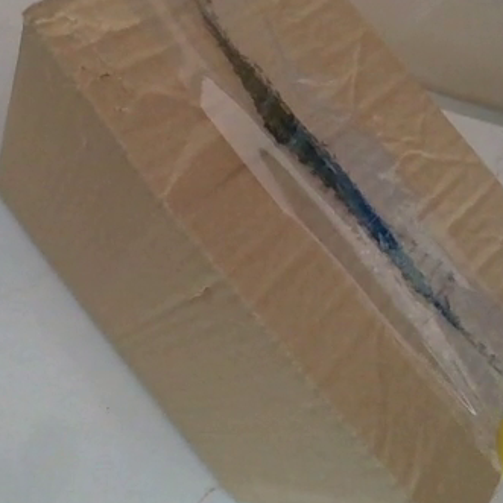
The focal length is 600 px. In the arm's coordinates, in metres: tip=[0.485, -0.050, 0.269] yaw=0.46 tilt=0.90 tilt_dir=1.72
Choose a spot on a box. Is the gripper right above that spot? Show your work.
Box: pixel (329, 292)
Going straight down, the gripper lands at: (28, 441)
Error right in the picture ≈ 0.082 m
Error up in the picture ≈ 0.048 m
Picture right, in the arm's axes = (cos(yaw), sin(yaw)) = (cos(0.46), sin(0.46)) = (0.896, 0.444)
Picture up, in the arm's axes = (-sin(yaw), cos(yaw)) = (-0.444, 0.896)
Move = error right * picture right + error up * picture up = 0.082 * (0.896, 0.444) + 0.048 * (-0.444, 0.896) = (0.052, 0.079) m
Goal = tip + move = (0.485, -0.050) + (0.052, 0.079) = (0.537, 0.029) m
Distance to move = sqrt(0.052^2 + 0.079^2) = 0.095 m
Lined up (within 0.02 m)? 0.095 >= 0.02, so no
